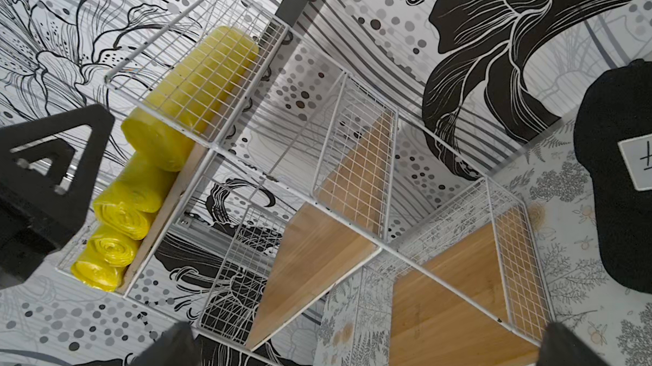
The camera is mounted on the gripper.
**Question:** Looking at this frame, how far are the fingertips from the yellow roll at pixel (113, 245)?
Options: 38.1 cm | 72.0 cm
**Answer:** 38.1 cm

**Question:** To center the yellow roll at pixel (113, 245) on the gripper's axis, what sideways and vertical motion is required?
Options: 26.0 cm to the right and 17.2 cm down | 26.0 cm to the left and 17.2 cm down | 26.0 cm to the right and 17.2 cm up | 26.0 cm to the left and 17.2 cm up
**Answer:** 26.0 cm to the left and 17.2 cm down

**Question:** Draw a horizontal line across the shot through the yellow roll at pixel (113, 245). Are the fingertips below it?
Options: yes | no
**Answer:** yes

